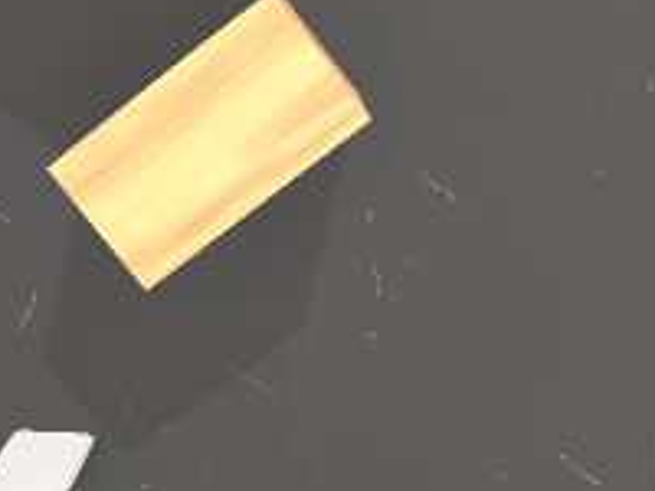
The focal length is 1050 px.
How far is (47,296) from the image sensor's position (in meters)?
0.316

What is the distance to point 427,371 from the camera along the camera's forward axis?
325 millimetres

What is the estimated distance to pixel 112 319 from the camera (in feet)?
1.044

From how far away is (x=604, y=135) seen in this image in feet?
1.010

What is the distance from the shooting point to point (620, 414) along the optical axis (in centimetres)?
33.1

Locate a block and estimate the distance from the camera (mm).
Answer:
[211, 139], 247 mm

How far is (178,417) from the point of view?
327mm

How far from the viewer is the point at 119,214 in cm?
25.1
